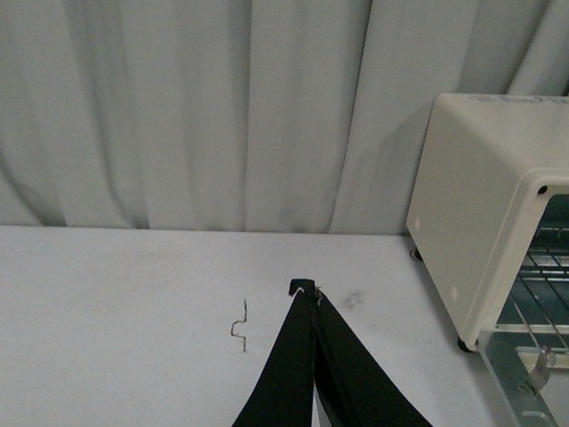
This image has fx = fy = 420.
Query: Which is farther out, the spot at pixel (367, 138) or the spot at pixel (561, 342)?
Result: The spot at pixel (367, 138)
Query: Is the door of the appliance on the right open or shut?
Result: It is open.
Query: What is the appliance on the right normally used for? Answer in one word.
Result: Cooking
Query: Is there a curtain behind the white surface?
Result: Yes, a pale one.
Query: The oven at (495, 220) from the spot at pixel (561, 342), distance?
Result: 14.3 centimeters
